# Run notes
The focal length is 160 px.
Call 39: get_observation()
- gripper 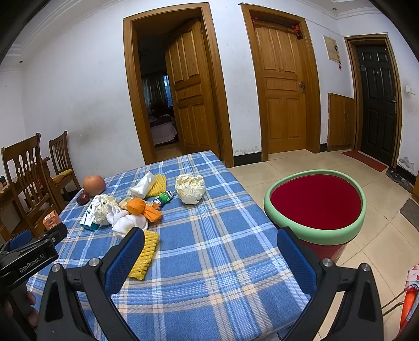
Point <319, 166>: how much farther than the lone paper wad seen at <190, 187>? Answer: About 126.0cm.
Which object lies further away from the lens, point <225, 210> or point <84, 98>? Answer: Point <84, 98>.
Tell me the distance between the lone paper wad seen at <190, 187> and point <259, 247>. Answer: About 16.4cm.
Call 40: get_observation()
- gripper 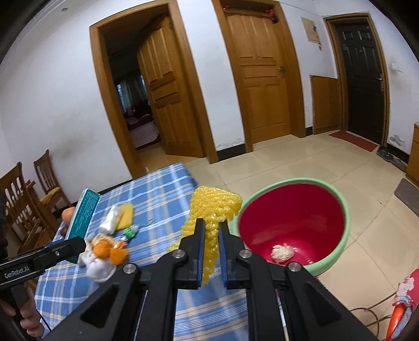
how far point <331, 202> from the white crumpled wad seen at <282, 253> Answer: About 22.6cm.
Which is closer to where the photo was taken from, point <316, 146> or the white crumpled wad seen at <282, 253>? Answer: The white crumpled wad seen at <282, 253>.
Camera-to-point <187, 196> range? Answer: About 38.1cm.
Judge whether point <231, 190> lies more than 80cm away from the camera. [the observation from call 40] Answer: Yes.
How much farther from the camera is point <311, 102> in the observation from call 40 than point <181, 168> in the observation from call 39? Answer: 122.8cm.
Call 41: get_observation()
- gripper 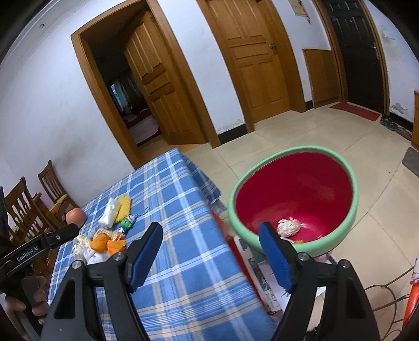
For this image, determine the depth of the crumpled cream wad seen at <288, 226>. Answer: About 40.9cm.
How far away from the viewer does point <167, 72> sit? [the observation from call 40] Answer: About 154.8cm.
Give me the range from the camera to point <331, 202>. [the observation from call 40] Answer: About 27.9cm.
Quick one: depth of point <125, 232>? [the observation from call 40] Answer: About 29.4cm.
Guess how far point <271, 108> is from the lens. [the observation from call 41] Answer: About 188.2cm.
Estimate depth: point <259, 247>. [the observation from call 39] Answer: About 19.7cm.
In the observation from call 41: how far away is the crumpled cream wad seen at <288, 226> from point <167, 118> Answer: About 206.6cm.
